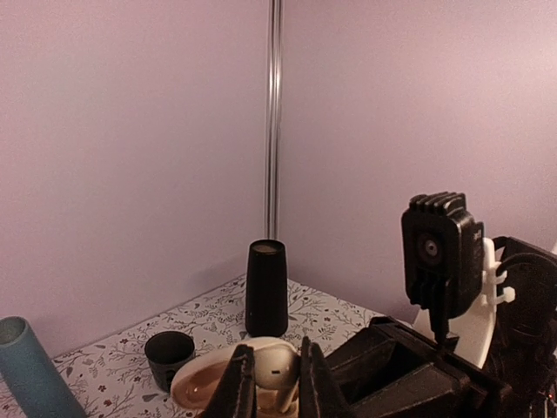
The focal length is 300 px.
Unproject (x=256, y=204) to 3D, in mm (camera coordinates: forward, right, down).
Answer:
(889, -59, -3)

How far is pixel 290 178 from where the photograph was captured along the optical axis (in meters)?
0.87

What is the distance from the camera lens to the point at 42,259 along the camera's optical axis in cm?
43.9

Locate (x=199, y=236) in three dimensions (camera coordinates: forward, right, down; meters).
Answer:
(0.742, -0.196, 0.080)

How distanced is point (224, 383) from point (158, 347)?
1.642 feet

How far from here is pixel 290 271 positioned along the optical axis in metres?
0.94

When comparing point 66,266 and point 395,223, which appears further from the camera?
point 395,223

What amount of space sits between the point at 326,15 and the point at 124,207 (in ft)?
2.30

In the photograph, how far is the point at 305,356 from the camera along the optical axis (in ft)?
0.27

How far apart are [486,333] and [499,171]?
0.55 meters

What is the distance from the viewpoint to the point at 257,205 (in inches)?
35.18

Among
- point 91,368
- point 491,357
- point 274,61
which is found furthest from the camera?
point 274,61

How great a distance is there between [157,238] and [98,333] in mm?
267

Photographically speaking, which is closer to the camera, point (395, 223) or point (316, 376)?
point (316, 376)

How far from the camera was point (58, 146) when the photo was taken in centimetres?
43.8

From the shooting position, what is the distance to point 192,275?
744 millimetres

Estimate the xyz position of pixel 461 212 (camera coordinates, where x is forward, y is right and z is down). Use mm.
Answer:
(106, 76, 3)

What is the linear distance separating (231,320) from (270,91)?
63.8 centimetres

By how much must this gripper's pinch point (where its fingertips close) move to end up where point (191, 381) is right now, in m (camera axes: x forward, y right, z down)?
(0.009, -0.034, 0.020)

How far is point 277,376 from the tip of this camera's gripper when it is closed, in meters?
0.01

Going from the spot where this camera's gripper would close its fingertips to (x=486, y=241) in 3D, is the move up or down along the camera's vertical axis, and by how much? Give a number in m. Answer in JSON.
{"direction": "up", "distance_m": 0.035}

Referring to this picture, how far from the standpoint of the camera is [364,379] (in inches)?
5.13

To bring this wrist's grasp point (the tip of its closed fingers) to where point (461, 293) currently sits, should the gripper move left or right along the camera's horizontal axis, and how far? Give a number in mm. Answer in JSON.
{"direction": "right", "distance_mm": 79}

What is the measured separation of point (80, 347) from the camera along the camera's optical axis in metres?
0.51

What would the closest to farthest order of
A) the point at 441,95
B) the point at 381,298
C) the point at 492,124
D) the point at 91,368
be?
the point at 91,368
the point at 492,124
the point at 441,95
the point at 381,298

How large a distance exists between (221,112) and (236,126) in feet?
0.21
